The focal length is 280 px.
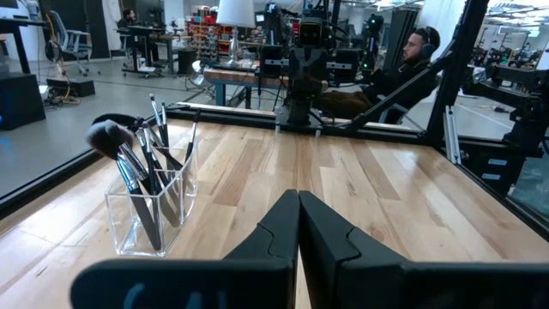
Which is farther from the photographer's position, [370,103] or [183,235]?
[370,103]

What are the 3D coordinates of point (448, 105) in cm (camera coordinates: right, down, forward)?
(42.7, -13.0, 68.6)

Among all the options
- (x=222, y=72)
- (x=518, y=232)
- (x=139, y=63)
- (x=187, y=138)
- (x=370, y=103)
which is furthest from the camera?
(x=139, y=63)

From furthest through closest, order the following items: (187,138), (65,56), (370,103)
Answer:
(65,56), (370,103), (187,138)

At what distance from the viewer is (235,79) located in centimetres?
167.8

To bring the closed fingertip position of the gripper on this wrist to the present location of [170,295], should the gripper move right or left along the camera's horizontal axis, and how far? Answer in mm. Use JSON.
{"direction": "left", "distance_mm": 24}

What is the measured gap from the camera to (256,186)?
0.465 m

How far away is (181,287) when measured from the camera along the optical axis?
3.5 centimetres

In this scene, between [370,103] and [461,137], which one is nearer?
[461,137]

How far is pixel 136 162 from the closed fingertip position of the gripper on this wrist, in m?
0.262

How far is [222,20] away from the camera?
171.9cm

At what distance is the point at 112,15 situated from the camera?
13.929 feet

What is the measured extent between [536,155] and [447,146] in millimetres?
282

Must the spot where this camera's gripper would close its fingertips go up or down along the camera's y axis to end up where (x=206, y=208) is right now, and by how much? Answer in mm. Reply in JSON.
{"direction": "down", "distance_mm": 53}

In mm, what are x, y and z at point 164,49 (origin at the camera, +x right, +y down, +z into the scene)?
(-1993, -1920, 4906)

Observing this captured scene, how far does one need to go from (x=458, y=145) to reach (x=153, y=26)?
4979 mm

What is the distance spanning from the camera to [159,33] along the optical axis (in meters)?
4.623

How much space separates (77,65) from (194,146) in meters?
4.594

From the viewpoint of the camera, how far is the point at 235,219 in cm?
38.1

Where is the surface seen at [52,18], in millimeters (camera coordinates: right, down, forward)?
(-2882, -1791, 3543)

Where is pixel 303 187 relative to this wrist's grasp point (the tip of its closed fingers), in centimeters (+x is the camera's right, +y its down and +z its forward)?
(3.6, 3.2, 36.9)

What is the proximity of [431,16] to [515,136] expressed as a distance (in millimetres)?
3218

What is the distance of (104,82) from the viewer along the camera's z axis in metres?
4.419

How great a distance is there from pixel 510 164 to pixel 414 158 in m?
0.318

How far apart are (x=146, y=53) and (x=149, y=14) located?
0.623 m

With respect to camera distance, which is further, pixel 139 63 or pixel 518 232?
pixel 139 63

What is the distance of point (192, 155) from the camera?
0.376 m
